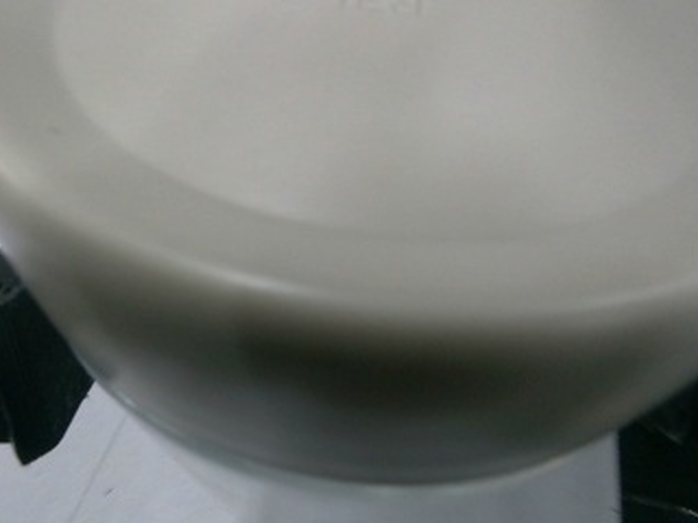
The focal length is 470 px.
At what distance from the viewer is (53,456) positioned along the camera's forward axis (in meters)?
0.180

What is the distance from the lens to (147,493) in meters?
0.177

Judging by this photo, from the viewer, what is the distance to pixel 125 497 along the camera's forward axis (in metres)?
0.175

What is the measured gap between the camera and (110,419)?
0.190m

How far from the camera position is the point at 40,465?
177mm

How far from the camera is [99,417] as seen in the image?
0.622 ft
